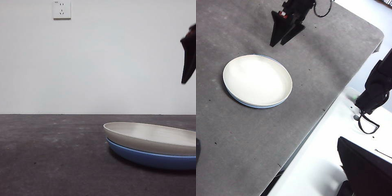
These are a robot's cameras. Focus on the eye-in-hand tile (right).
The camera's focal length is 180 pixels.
The distance separating the white plate at (257, 79) from the fingertips is 44.6 cm.
